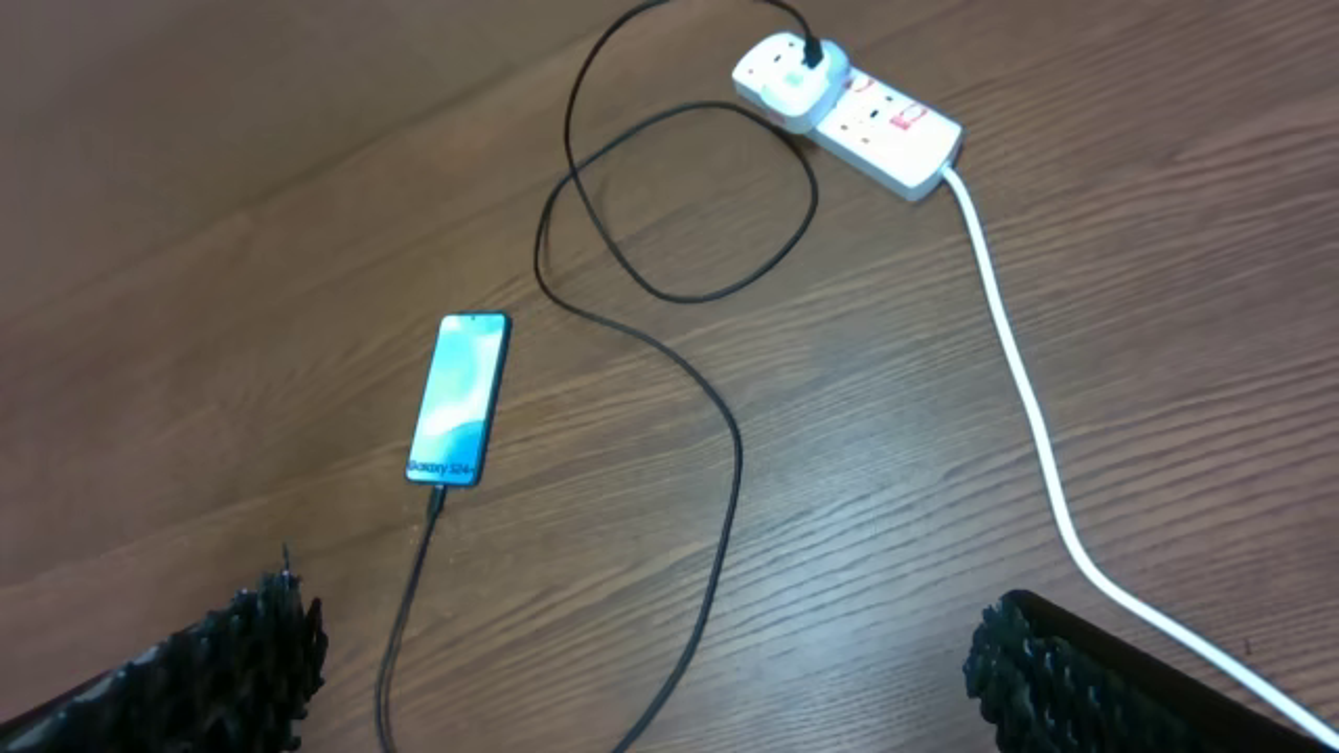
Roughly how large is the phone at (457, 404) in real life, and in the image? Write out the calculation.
Actual span ≈ 15.7 cm
Edges: (441, 483), (476, 313)
Apparent span = √((476 − 441)² + (483 − 313)²) = 174 px
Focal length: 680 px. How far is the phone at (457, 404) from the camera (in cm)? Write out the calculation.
Distance from the camera = focal length × actual span / apparent span = 680 × 15.7 / 174 = 61.4 cm
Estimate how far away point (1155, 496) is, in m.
0.41
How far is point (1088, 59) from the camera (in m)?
0.52
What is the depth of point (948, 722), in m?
0.41
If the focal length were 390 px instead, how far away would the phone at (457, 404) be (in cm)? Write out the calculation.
Distance from the camera = focal length × actual span / apparent span = 390 × 15.7 / 174 = 35.2 cm
